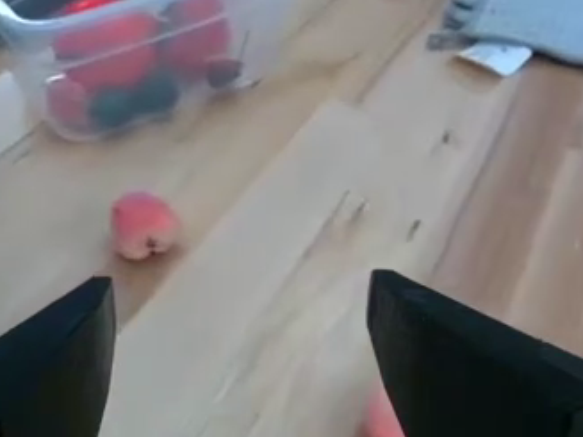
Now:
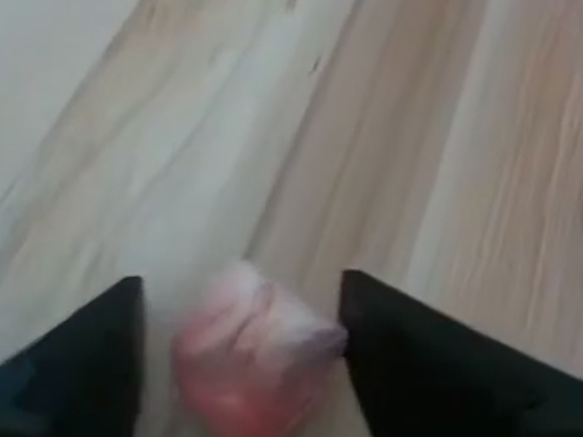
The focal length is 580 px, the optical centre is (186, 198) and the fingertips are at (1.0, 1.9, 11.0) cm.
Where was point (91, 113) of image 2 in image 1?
[296, 290]
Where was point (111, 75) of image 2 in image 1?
[306, 271]
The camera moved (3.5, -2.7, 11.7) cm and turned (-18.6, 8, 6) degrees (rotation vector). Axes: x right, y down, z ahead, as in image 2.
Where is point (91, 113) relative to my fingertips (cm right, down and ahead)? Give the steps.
In image 1: (296, 290)
Lens distortion: small
Without the rotation = (296, 290) rotated by (18.6, -8, -6) degrees = (212, 92)
Parallax in x = 212 − 91 = 121 px
Pixels from centre = 212 − 186 = 26 px
Depth = (focal length × move right − pixels from centre × move ahead) ÷ parallax = (580 × 3.5 − 26 × 11.7) ÷ 121 = (2030 − 304.2) ÷ 121 = 1725.8 ÷ 121 = 14.3 cm
Right of the camera = (x − centre x) × depth ÷ focal length = (91 − 186) × 14.3 ÷ 580 = -2.3 cm
Down from the camera = (y − centre y) × depth ÷ focal length = (113 − 198) × 14.3 ÷ 580 = -2.1 cm
Offset = (right, down, depth) − fingertips = (-2.3, -2.1, 14.3) − (1.0, 1.9, 11.0) = (-3.3, -4.0, 3.3) cm
Would the fingertips close on that exact spot? no
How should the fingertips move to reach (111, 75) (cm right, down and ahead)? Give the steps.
In image 1: (306, 271)
Lens distortion: small
Without the rotation = (306, 271) rotated by (18.6, -8, -6) degrees = (221, 72)
Parallax in x = 221 − 111 = 110 px
Pixels from centre = 221 − 186 = 35 px
Depth = (focal length × move right − pixels from centre × move ahead) ÷ parallax = (580 × 3.5 − 35 × 11.7) ÷ 110 = (2030 − 409.5) ÷ 110 = 1620.5 ÷ 110 = 14.7 cm
Right of the camera = (x − centre x) × depth ÷ focal length = (111 − 186) × 14.7 ÷ 580 = -1.9 cm
Down from the camera = (y − centre y) × depth ÷ focal length = (75 − 198) × 14.7 ÷ 580 = -3.1 cm
Offset = (right, down, depth) − fingertips = (-1.9, -3.1, 14.7) − (1.0, 1.9, 11.0) = (-2.9, -5.0, 3.7) cm
Would the fingertips close on that exact spot? no
